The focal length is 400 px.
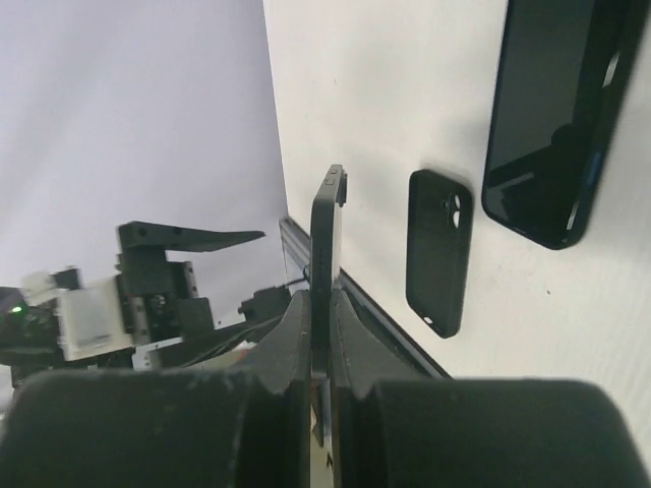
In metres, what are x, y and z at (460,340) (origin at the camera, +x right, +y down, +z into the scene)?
(0.125, 0.085, 0.369)

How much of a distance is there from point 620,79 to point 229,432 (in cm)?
23.4

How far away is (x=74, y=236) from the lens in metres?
0.780

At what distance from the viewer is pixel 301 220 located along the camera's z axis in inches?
30.53

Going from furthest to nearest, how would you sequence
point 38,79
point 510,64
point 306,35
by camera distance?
point 38,79, point 306,35, point 510,64

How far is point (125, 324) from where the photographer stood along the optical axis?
1.010ft

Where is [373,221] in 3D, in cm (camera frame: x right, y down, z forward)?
(5.7, -3.4, 47.8)

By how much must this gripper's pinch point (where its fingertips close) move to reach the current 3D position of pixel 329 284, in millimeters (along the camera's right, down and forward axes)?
(2, -6, -19)

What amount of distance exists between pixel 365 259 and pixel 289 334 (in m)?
0.434

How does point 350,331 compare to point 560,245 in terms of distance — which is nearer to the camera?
point 350,331

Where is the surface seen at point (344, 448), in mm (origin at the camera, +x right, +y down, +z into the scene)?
(3, 31, 60)

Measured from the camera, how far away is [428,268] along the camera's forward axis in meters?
0.381

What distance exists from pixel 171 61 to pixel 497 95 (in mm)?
671

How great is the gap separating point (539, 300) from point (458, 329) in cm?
10.6

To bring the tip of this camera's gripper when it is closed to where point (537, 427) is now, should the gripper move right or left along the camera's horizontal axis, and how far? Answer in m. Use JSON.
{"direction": "right", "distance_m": 0.018}

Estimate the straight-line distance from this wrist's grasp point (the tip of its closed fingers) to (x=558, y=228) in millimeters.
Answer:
162

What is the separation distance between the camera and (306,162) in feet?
2.165

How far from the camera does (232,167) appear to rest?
849 mm

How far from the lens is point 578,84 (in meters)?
0.201

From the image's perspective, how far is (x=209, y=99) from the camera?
30.69 inches

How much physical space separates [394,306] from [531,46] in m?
0.320

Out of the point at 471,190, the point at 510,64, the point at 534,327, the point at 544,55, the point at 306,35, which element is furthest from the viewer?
the point at 306,35

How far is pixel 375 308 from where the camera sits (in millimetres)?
536

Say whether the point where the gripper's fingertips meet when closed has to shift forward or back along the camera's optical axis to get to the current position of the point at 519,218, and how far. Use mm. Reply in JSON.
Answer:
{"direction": "forward", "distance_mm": 107}

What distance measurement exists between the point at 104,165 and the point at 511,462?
2.835 ft

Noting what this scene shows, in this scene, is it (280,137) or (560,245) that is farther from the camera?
(280,137)

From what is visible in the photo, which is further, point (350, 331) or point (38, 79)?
point (38, 79)
